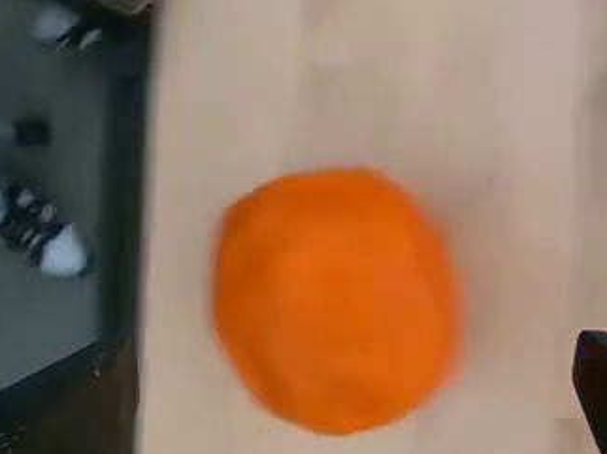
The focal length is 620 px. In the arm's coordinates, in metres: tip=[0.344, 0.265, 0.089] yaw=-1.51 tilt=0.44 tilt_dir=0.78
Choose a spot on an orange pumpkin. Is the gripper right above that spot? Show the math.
Orange pumpkin: pixel (336, 300)
Spot straight below the gripper: (401, 323)
Gap right in the picture ≈ -0.015 m
Gap up in the picture ≈ 0.006 m
Picture right, in the arm's axes = (cos(yaw), sin(yaw)) = (cos(-1.51), sin(-1.51)) = (0.061, -0.998)
Picture up, in the arm's axes = (-sin(yaw), cos(yaw)) = (0.998, 0.061)
Move = gap right * picture right + gap up * picture up = -0.015 * (0.061, -0.998) + 0.006 * (0.998, 0.061) = (0.005, 0.015) m
New position = tip + move = (0.344, 0.265) + (0.005, 0.015) = (0.349, 0.280) m
Length of the move = sqrt(0.005^2 + 0.015^2) = 0.016 m
Lined up (within 0.02 m)? 0.016 < 0.02, so yes
